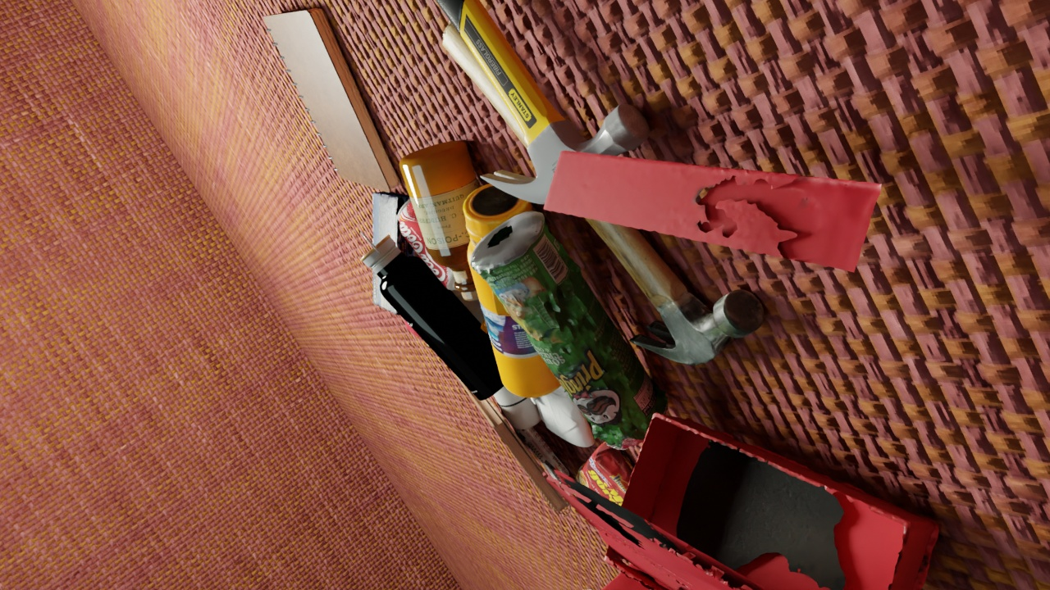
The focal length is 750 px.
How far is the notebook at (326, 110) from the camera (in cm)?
93.5
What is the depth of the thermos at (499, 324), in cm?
73.0
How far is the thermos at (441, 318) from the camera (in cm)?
84.9
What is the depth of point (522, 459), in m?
1.015
